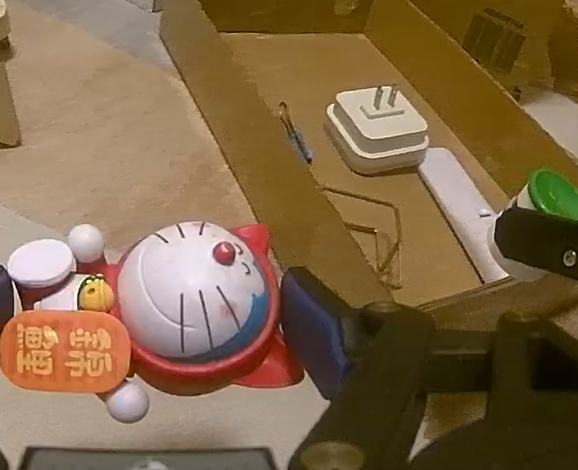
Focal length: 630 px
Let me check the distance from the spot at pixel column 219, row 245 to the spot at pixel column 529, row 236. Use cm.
Roughly 12.0 cm in a straight line.

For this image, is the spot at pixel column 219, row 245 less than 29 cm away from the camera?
yep

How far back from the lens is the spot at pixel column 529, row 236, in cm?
Maybe 20.9 cm.

